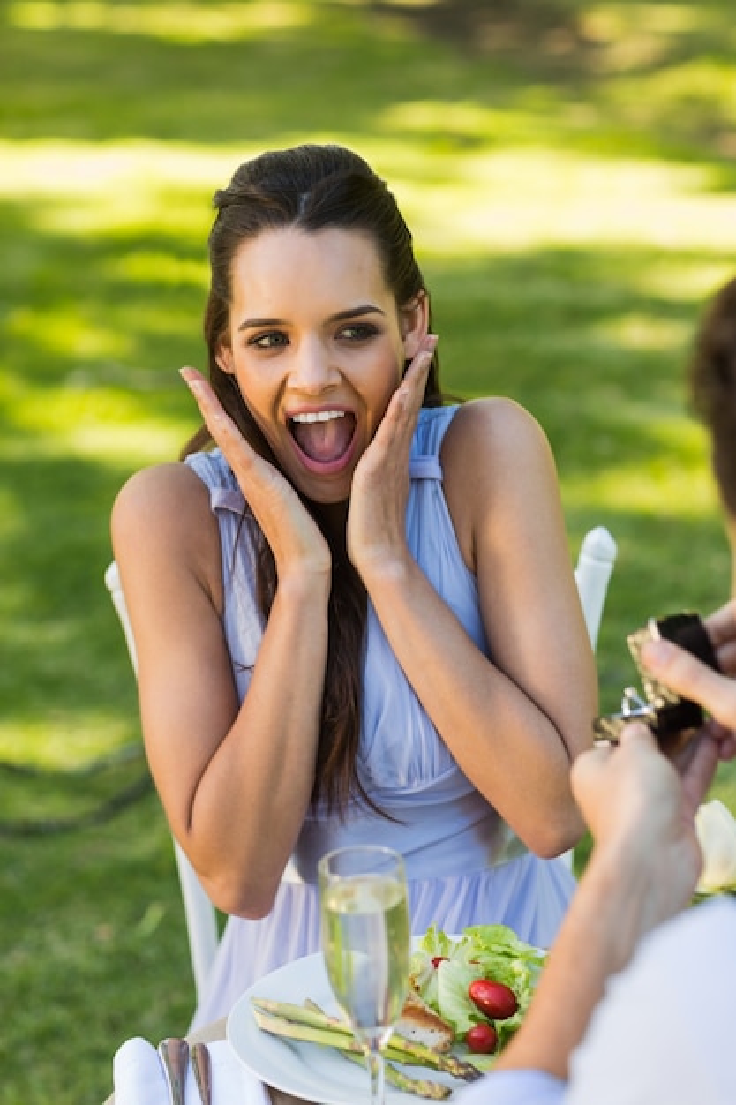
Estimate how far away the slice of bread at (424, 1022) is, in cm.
225.8
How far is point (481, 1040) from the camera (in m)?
2.236
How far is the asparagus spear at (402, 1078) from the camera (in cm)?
217.0
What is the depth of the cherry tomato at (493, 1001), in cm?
225.2
